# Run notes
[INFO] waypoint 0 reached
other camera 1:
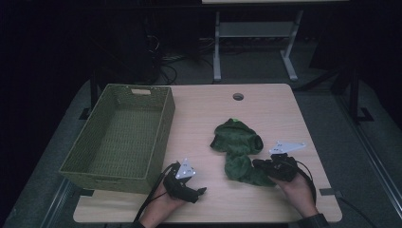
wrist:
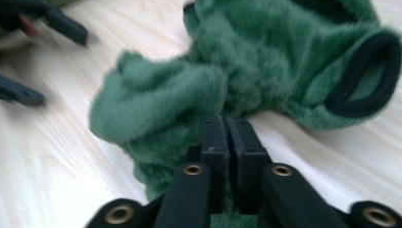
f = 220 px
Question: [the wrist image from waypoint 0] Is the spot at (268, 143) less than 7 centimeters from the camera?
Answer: no

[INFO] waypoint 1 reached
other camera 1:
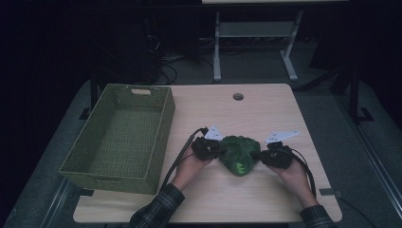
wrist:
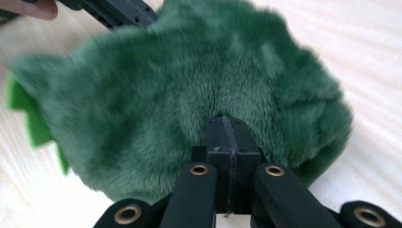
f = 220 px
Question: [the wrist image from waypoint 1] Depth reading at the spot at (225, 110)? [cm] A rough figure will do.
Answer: 10 centimeters

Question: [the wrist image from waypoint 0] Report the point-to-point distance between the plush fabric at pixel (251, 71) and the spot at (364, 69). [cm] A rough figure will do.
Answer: 6 centimeters

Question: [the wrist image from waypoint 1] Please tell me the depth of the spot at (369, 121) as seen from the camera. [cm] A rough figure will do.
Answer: 14 centimeters

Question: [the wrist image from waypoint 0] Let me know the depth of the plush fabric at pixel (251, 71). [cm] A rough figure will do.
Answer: 15 centimeters

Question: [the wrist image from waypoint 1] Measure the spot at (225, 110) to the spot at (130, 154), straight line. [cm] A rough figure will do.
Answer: 5 centimeters

